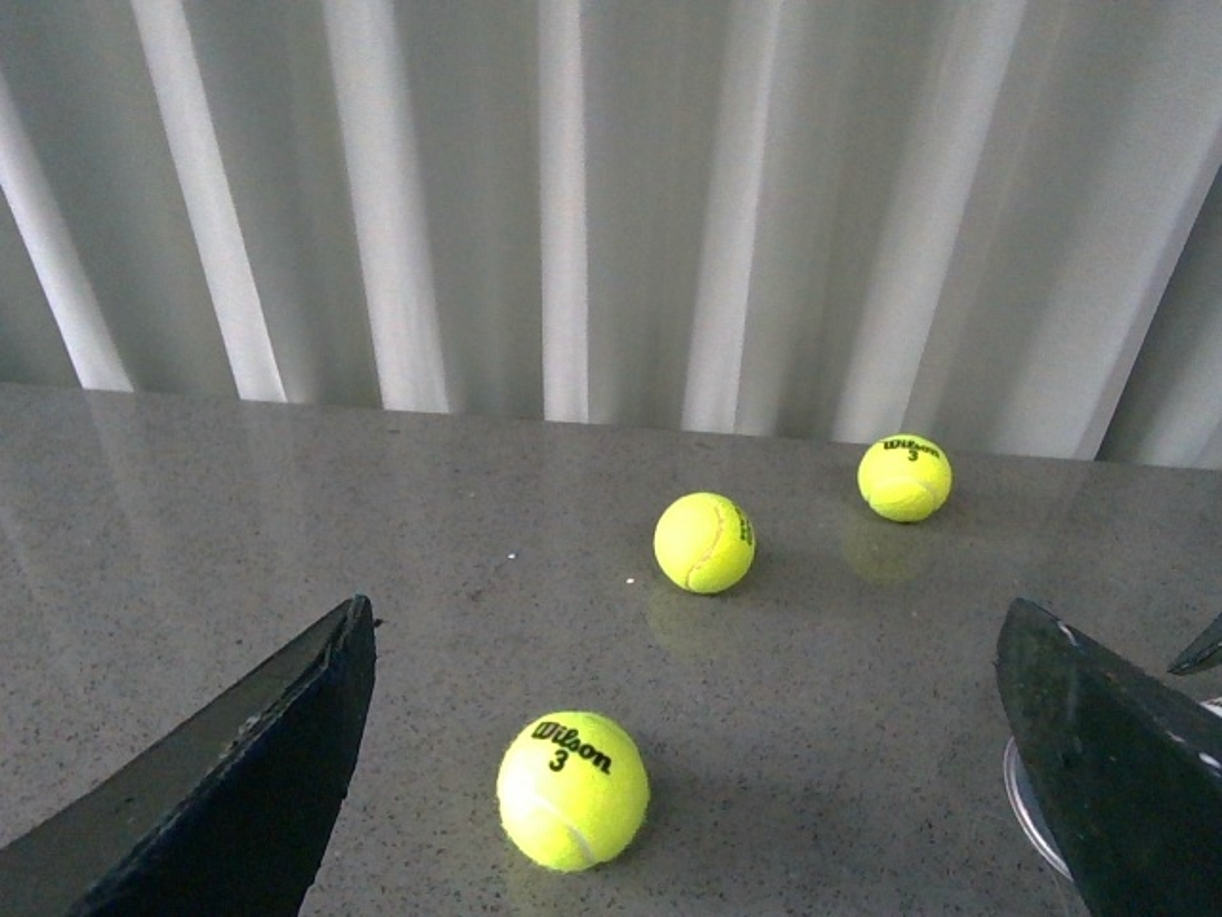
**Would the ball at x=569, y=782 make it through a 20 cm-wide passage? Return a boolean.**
true

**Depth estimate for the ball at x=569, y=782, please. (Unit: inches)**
12.8 in

